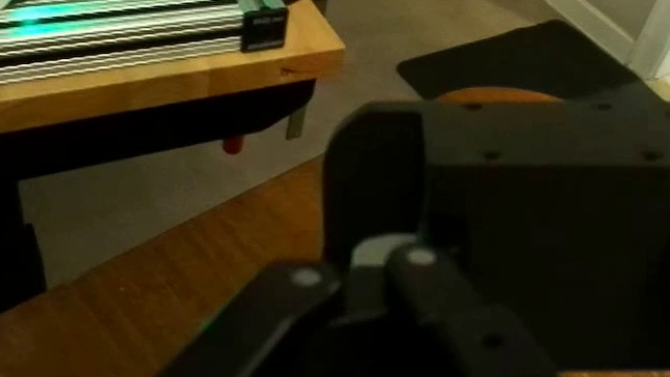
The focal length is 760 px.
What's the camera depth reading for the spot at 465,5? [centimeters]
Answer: 250.8 centimetres
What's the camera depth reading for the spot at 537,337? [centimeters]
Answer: 14.1 centimetres
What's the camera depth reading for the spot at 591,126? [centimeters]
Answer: 14.9 centimetres
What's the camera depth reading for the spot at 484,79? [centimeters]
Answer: 222.7 centimetres
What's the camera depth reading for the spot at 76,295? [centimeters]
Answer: 53.1 centimetres
